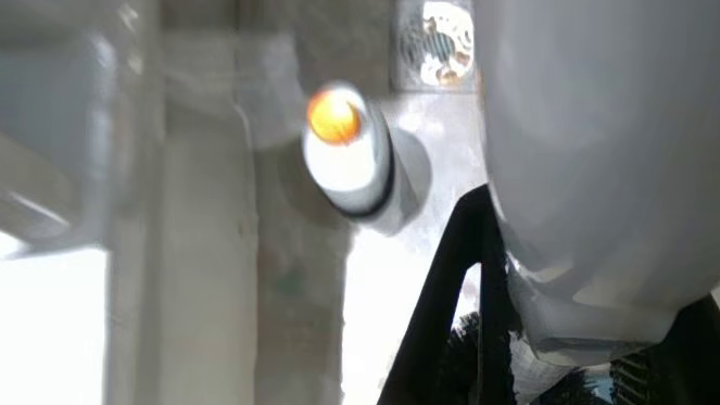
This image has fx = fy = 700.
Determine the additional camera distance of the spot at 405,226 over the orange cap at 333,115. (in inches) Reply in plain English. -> The gap is 10.3 inches.
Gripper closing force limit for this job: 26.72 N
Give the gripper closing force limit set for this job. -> 26.72 N
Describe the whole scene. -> The camera looks down at a grey floor where a white, bottle-like object with an orange top stands near a drain. Bright light falls across part of the floor and at the lower left. A large, smooth grey shape and some black parts fill much of the right side.
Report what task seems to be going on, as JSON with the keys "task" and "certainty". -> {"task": "possibly reaching toward an upright object on the floor", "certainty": "low"}
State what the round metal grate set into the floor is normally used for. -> It lets water drain away while keeping larger debris out of the pipe.
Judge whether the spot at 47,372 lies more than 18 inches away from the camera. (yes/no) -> No
